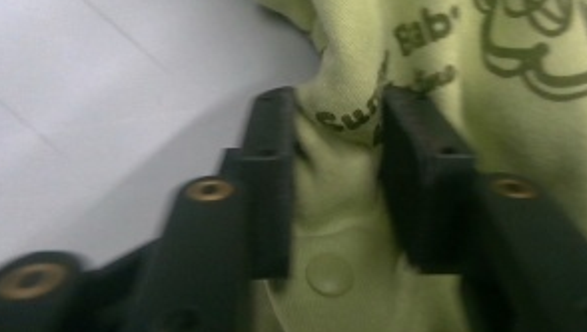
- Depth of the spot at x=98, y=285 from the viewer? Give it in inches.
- Its depth is about 3 in.
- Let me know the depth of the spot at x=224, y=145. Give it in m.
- Depth: 0.11 m.
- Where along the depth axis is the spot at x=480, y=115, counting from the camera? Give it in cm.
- It's roughly 10 cm from the lens.
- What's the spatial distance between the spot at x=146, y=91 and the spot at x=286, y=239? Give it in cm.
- Estimated: 5 cm.
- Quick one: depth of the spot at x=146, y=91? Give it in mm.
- 109 mm from the camera.
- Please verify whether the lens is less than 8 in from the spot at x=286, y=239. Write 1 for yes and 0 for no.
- 1
